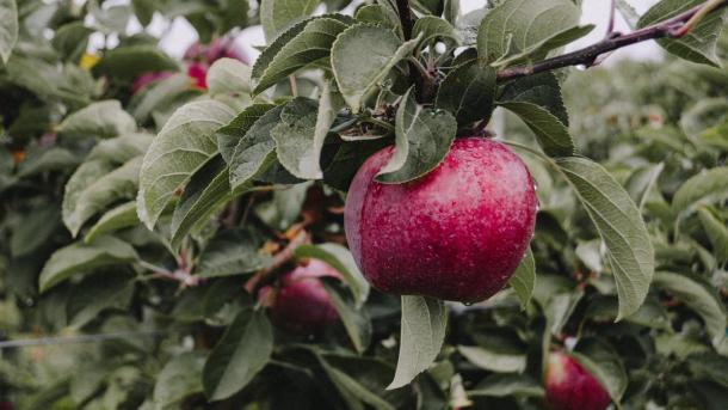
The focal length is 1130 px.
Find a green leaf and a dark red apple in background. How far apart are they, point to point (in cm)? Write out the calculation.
Green leaf: pixel (615, 228), depth ≈ 49.0 cm
Dark red apple in background: pixel (443, 224), depth ≈ 45.4 cm
Offset in the image plane ≈ 7.7 cm
Depth offset = 49.0 − 45.4 = 3.6 cm
Total distance = √(offset in the image plane² + depth offset²) = √(7.7² + 3.6²) = 8.5 cm
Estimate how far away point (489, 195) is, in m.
0.459
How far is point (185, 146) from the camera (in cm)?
49.0
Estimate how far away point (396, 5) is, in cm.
46.2
